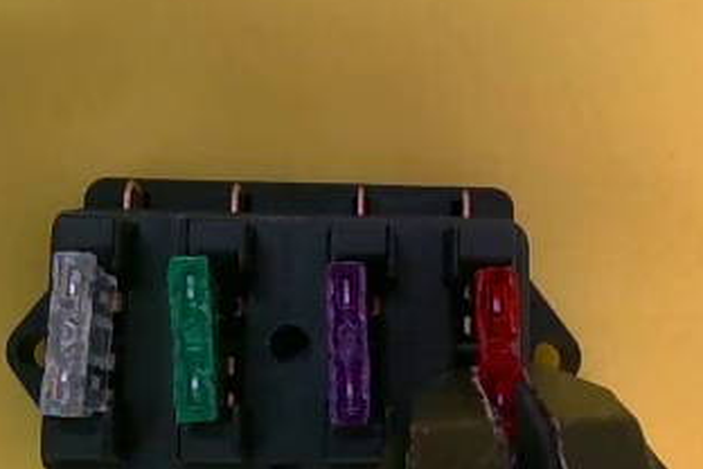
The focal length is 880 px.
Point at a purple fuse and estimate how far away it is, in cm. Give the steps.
Pixel: (343, 276)
Endpoints: (347, 262), (351, 424)
Apparent size = sqrt((351 - 347)^2 + (424 - 262)^2) = 162 px
Actual size ≈ 2.2 cm
Distance from the camera = focal length * actual size / apparent size = 880 * 2.2 / 162 = 12.0 cm
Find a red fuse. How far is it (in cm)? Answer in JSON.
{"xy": [499, 291], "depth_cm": 11.6}
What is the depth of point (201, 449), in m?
0.119
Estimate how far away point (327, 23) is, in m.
0.147
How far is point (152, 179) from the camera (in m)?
0.134
